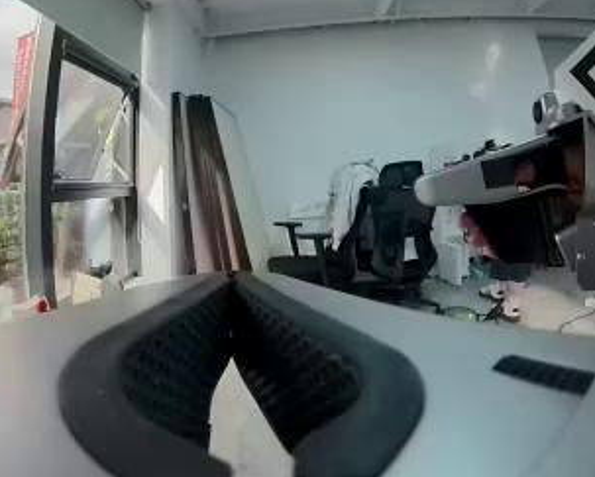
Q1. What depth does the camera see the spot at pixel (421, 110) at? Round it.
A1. around 298 cm

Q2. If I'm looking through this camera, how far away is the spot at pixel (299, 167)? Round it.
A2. around 310 cm

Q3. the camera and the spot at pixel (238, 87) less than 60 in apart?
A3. no

